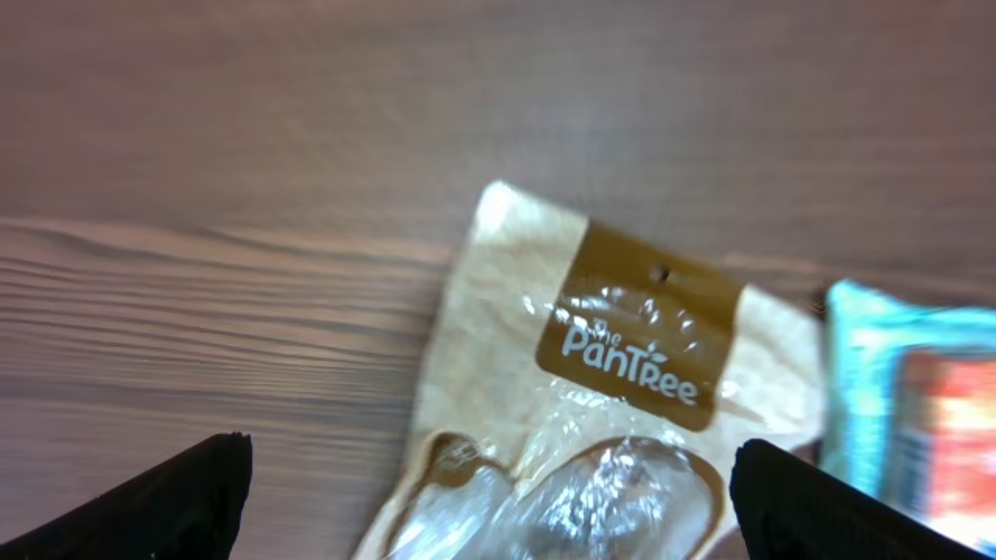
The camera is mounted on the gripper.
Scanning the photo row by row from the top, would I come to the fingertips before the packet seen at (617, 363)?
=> No.
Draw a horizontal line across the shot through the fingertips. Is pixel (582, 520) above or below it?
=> Pixel (582, 520) appears below the fingertips in the shot.
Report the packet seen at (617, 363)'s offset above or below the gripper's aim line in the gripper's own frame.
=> Shift 3.7 cm down.
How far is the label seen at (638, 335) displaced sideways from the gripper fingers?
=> About 5.6 cm to the right.
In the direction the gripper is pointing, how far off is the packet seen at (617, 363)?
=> Looks like 8.9 cm.
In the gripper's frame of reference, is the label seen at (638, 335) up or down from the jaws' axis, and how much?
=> You'd move 3.0 cm down.
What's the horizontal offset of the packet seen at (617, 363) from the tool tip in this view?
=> About 4.6 cm to the right.
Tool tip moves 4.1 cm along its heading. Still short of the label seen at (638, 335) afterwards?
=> Yes.
